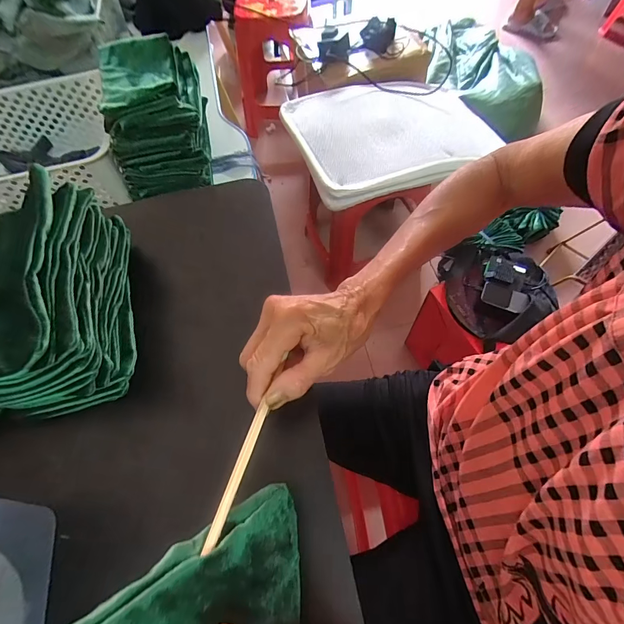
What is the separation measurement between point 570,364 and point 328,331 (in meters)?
0.170

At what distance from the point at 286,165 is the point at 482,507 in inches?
59.21

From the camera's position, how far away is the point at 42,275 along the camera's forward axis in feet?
0.872

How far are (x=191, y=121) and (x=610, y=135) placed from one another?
0.438 m

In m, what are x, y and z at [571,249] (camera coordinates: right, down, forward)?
(0.848, -0.205, 1.154)

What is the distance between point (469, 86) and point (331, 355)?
5.050 feet

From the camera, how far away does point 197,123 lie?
18.11 inches

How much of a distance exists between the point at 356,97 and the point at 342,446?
0.878 meters

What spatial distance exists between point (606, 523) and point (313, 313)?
213mm

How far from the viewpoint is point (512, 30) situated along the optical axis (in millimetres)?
1687

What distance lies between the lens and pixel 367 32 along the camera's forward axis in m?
1.009

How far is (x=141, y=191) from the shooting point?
51.7 centimetres

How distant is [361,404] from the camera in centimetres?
51.7

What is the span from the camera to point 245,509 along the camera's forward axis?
0.700ft

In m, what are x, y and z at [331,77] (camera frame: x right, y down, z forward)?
(0.055, -0.665, 1.002)

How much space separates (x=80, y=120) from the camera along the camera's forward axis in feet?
2.015

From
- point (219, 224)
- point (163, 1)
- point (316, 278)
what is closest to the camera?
point (219, 224)

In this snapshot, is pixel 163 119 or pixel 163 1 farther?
pixel 163 1

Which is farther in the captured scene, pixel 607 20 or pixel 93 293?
pixel 607 20

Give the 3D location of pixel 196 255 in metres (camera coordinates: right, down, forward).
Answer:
(-0.122, -0.059, 0.373)

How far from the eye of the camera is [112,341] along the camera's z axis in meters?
0.309

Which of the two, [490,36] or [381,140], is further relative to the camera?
[490,36]

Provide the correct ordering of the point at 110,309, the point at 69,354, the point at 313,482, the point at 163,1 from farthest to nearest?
the point at 163,1 → the point at 110,309 → the point at 313,482 → the point at 69,354
